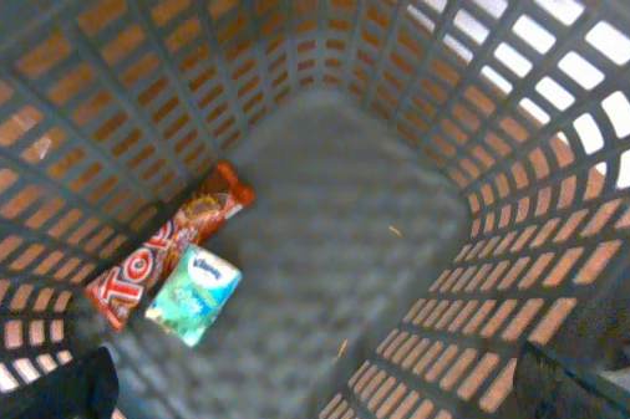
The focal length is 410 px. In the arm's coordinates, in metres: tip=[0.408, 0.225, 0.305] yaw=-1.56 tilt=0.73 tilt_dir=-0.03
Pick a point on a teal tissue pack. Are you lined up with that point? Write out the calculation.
Teal tissue pack: pixel (196, 295)
Spot straight below the gripper: (304, 345)
Gap right in the image ≈ -0.095 m
Gap up in the image ≈ 0.040 m
Image right, in the arm's axes = (cos(yaw), sin(yaw)) = (cos(-1.56), sin(-1.56)) = (0.011, -1.000)
Image up, in the arm's axes = (-sin(yaw), cos(yaw)) = (1.000, 0.011)
Move = gap right * image right + gap up * image up = -0.095 * (0.011, -1.000) + 0.040 * (1.000, 0.011) = (0.039, 0.095) m
Goal = tip + move = (0.408, 0.225) + (0.039, 0.095) = (0.447, 0.320) m
Distance to move = sqrt(0.039^2 + 0.095^2) = 0.103 m
Lined up (within 0.02 m)? 0.103 >= 0.02, so no
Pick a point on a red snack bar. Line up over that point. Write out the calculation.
Red snack bar: pixel (168, 254)
Spot straight below the gripper: (304, 345)
Gap right in the image ≈ -0.126 m
Gap up in the image ≈ 0.078 m
Image right, in the arm's axes = (cos(yaw), sin(yaw)) = (cos(-1.56), sin(-1.56)) = (0.011, -1.000)
Image up, in the arm's axes = (-sin(yaw), cos(yaw)) = (1.000, 0.011)
Move = gap right * image right + gap up * image up = -0.126 * (0.011, -1.000) + 0.078 * (1.000, 0.011) = (0.077, 0.127) m
Goal = tip + move = (0.408, 0.225) + (0.077, 0.127) = (0.485, 0.352) m
Distance to move = sqrt(0.077^2 + 0.127^2) = 0.149 m
Already lined up (within 0.02 m)? 0.149 >= 0.02, so no
